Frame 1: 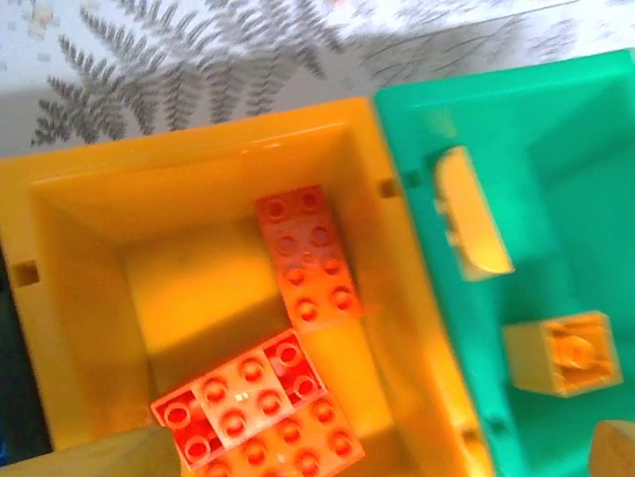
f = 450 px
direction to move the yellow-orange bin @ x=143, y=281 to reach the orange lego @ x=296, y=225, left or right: right
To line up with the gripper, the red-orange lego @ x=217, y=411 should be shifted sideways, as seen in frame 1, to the right.
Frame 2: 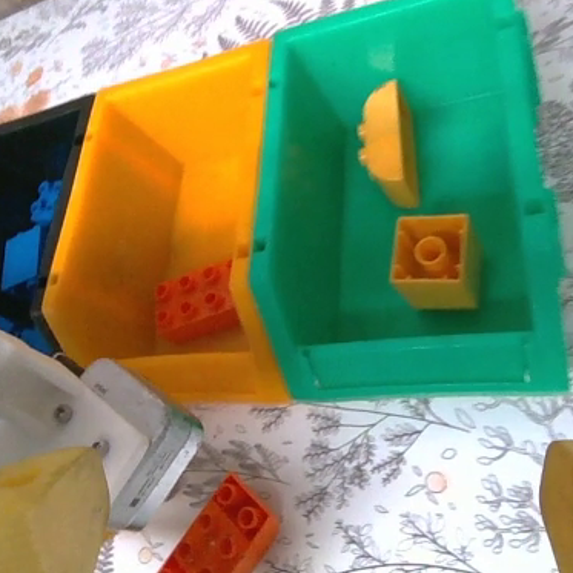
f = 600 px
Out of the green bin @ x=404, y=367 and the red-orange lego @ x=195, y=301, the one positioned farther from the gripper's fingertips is the red-orange lego.
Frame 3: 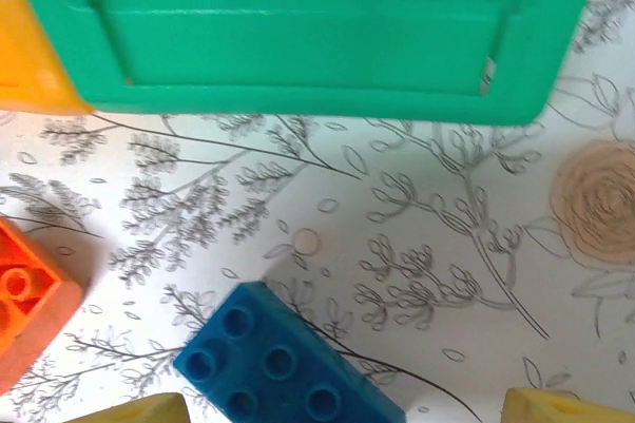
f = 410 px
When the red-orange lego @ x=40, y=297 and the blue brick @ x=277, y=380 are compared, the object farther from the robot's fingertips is the red-orange lego.
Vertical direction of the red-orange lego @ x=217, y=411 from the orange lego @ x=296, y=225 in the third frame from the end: down
